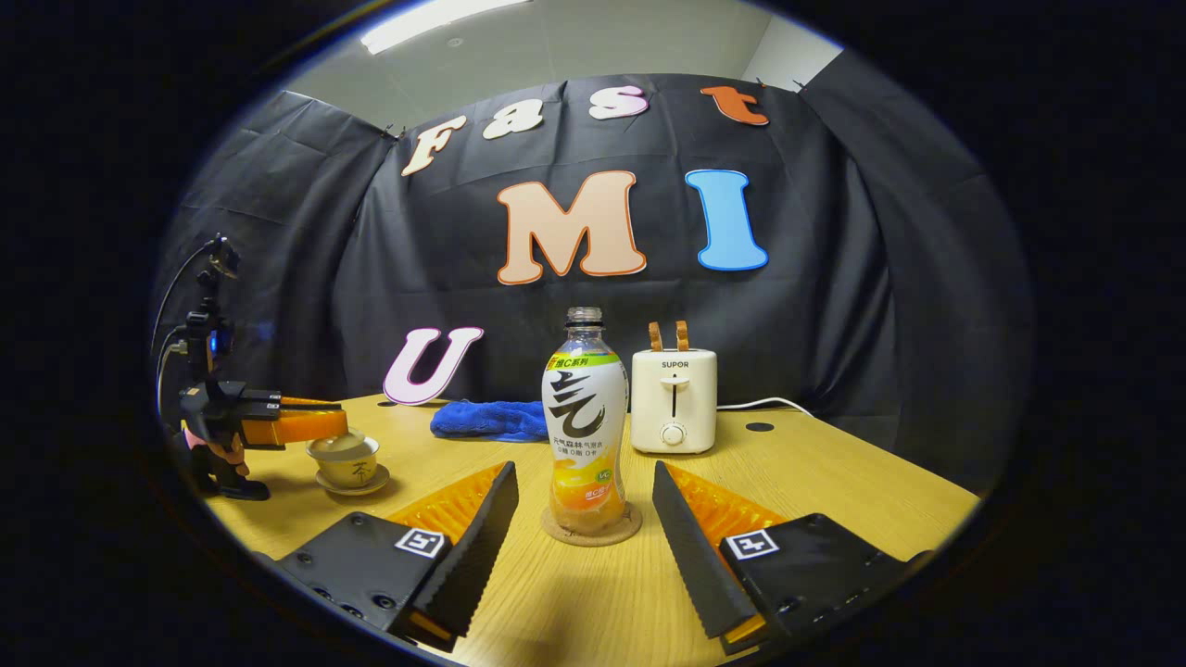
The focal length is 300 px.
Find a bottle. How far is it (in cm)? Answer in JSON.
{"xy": [586, 387], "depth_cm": 19.6}
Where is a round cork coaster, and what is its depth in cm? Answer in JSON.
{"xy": [624, 529], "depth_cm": 21.3}
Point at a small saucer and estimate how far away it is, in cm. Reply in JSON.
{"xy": [381, 478], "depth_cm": 23.4}
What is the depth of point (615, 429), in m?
0.206
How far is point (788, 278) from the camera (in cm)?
56.8
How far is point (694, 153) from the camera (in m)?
0.603
